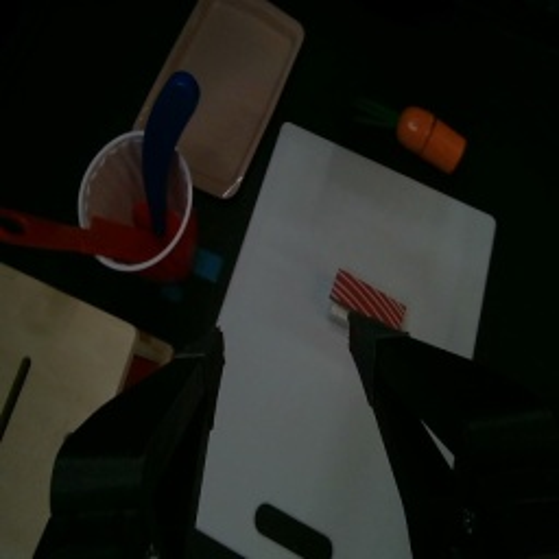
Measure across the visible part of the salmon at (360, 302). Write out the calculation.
True span ≈ 7.3 cm
Endpoints: (332, 288), (402, 323)
Span in pixels = √((402 − 332)² + (323 − 288)²) = 78 px
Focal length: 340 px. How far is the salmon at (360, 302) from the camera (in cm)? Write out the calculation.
Depth = focal length × true span ÷ span in pixels = 340 × 7.3 ÷ 78 = 31.8 cm
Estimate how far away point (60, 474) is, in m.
0.069
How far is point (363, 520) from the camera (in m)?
0.326
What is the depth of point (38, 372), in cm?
26.4
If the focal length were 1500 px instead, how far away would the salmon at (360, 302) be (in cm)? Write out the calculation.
Depth = focal length × true span ÷ span in pixels = 1500 × 7.3 ÷ 78 = 140.4 cm
